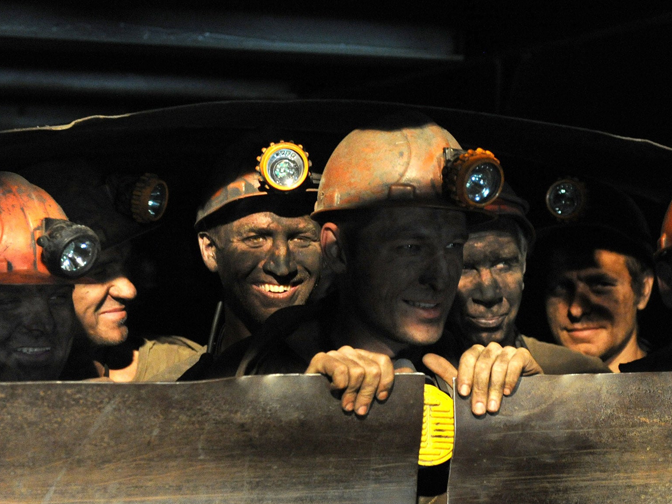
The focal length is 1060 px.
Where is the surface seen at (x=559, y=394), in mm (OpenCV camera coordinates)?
(495, 314, 2332)

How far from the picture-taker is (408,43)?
4.81m

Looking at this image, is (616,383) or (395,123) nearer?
(616,383)

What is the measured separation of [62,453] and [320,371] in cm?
55

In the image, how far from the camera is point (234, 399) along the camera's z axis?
2172mm

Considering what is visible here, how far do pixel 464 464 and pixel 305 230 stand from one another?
1526mm

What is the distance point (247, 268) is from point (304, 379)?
5.02 ft

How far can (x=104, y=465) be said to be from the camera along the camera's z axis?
213 cm

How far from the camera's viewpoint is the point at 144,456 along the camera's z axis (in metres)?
2.15

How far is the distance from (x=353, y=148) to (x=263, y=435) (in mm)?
941

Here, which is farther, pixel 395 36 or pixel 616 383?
pixel 395 36

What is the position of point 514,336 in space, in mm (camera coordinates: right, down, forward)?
(611, 288, 3597)

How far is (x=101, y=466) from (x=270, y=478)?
1.15ft

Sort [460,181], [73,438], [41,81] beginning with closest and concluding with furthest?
[73,438] < [460,181] < [41,81]

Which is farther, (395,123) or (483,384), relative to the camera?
(395,123)

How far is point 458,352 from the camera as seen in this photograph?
3.10 m

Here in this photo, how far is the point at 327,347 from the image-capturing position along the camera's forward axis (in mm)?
2897

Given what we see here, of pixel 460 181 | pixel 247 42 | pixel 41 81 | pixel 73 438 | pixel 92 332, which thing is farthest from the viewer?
pixel 41 81

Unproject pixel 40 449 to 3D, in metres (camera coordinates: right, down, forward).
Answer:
(-0.58, 0.39, 2.09)

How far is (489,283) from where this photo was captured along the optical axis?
3.49m

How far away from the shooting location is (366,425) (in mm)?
2265

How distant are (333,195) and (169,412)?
3.01 feet

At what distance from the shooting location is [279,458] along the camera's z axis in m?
2.24
